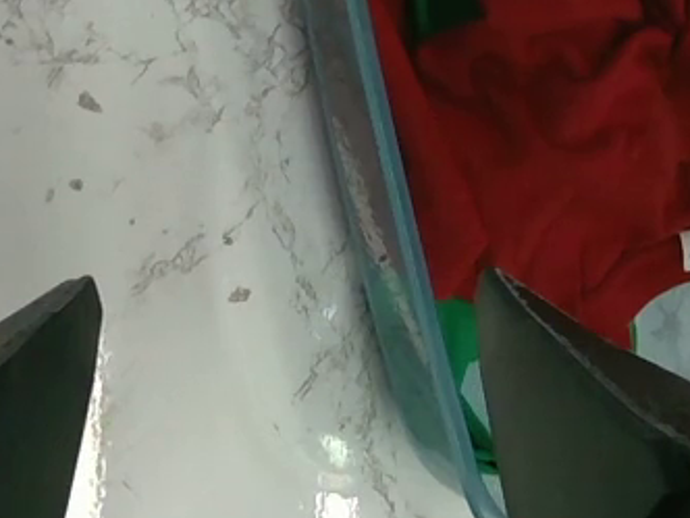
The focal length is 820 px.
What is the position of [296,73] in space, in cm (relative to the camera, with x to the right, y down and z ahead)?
(-2.3, -8.7, 37.8)

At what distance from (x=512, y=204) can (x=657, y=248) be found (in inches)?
3.73

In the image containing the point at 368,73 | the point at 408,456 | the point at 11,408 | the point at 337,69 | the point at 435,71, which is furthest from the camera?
the point at 408,456

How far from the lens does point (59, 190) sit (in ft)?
1.024

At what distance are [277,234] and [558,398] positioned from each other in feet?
0.899

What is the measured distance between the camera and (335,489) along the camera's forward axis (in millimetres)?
388

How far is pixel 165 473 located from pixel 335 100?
17.2 centimetres

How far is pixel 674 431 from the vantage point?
81 mm

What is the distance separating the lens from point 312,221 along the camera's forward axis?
0.383 metres

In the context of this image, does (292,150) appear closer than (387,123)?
No

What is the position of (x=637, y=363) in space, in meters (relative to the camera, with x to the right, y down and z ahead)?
(0.036, 0.012, 0.103)

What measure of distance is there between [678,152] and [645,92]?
4.8 centimetres

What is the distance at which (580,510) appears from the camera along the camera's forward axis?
98 mm

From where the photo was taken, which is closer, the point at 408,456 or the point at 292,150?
the point at 292,150

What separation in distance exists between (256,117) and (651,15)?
18.7cm

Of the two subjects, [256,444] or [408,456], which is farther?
[408,456]

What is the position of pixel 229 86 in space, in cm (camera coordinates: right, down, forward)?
(-5.2, -7.7, 35.7)

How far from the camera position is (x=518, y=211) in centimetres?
36.2

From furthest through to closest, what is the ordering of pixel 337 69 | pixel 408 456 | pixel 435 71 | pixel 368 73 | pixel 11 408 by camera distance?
1. pixel 408 456
2. pixel 435 71
3. pixel 337 69
4. pixel 368 73
5. pixel 11 408

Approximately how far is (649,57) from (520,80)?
67 millimetres

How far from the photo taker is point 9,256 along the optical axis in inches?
11.85

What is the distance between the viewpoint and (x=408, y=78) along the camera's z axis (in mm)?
341

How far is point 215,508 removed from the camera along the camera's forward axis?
352mm
